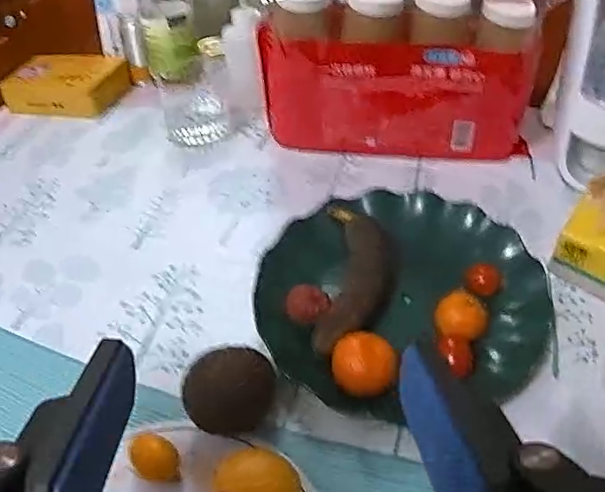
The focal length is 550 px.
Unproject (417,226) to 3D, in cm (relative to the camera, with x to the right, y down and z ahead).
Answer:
(10.7, -1.7, 49.5)

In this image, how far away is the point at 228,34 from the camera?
624 mm

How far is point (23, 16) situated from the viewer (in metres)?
1.533

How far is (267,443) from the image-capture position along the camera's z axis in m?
0.361

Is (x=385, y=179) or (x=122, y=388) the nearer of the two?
(x=122, y=388)

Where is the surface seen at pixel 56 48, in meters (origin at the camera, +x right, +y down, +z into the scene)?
(-0.892, -0.711, 1.729)

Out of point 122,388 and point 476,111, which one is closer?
point 122,388

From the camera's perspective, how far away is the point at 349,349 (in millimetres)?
371

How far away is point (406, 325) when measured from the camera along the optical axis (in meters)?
0.423

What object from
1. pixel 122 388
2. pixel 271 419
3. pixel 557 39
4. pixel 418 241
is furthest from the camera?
pixel 557 39

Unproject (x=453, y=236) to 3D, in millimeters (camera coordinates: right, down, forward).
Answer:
(139, -8, 483)

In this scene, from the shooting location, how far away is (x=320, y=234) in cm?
48.7

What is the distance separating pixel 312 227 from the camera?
488 mm

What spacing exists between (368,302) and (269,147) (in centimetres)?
27.6

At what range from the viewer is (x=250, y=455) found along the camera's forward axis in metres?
0.310

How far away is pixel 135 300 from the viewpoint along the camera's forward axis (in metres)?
0.458

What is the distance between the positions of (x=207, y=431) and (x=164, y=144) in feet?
1.294

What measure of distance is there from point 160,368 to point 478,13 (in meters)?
0.429

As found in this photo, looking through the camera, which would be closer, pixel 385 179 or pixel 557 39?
pixel 385 179

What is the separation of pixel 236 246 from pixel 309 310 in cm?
12.2

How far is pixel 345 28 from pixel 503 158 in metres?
0.236

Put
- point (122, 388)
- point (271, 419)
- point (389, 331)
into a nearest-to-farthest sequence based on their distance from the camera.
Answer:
point (122, 388), point (271, 419), point (389, 331)

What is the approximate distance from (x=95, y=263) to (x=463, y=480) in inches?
18.32
